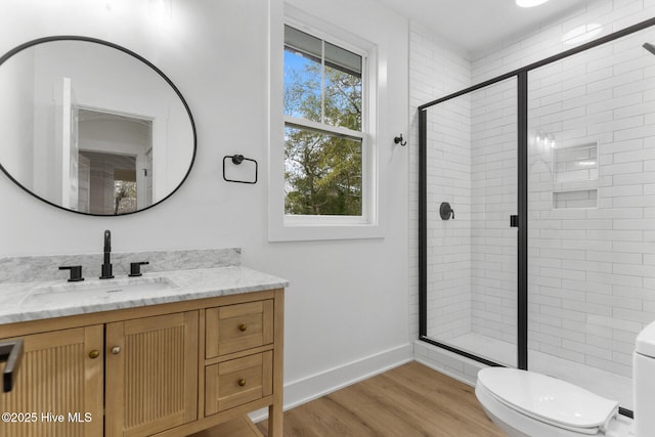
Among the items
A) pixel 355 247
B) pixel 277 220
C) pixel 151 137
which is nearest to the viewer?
pixel 151 137

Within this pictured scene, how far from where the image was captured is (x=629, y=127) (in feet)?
6.60

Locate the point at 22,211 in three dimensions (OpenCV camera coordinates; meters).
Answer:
(-1.21, -0.03, 1.35)

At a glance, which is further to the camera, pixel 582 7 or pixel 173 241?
pixel 582 7

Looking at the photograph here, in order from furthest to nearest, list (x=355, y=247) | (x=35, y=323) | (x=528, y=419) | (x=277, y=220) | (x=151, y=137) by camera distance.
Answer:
(x=355, y=247) → (x=277, y=220) → (x=151, y=137) → (x=528, y=419) → (x=35, y=323)

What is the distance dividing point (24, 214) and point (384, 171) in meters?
2.03

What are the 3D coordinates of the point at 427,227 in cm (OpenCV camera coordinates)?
(80, 7, 273)

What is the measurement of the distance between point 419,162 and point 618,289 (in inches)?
59.8

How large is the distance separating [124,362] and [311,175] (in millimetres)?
1491

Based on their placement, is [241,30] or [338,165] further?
[338,165]

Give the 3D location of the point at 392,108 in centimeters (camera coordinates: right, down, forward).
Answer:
(49, -83, 257)

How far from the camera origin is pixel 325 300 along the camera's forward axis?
7.22ft

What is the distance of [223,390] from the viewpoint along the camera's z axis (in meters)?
1.28

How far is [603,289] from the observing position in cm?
210

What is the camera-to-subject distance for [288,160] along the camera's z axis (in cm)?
215

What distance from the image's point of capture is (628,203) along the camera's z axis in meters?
1.99

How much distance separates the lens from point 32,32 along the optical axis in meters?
1.36

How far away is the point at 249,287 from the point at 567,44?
2966 mm

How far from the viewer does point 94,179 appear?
147 cm

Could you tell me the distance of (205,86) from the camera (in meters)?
1.75

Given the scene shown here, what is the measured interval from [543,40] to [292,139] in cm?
225

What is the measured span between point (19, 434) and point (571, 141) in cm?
291

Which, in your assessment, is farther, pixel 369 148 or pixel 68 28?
pixel 369 148
